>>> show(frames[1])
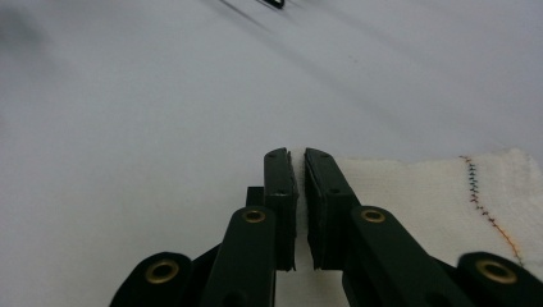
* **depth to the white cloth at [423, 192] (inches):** 4.9
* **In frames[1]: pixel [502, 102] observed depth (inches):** 6.8
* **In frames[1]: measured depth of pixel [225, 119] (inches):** 7.0
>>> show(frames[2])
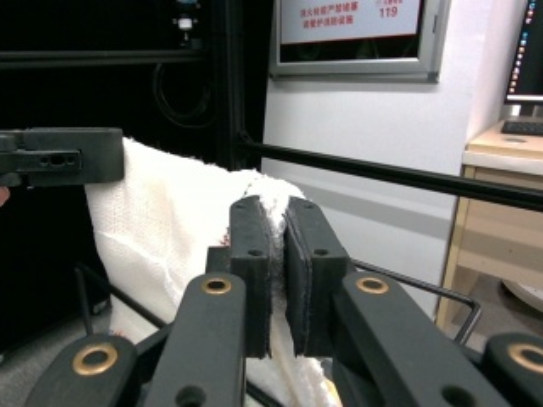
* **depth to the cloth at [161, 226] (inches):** 6.6
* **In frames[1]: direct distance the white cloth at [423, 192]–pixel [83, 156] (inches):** 7.4
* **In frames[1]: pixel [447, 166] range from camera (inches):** 5.4
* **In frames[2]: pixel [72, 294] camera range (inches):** 50.9
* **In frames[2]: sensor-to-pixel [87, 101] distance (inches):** 41.8
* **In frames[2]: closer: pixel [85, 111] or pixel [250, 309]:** pixel [250, 309]
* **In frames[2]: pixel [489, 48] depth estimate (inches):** 43.6
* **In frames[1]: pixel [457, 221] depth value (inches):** 4.5
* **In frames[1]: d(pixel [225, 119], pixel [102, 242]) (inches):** 3.7
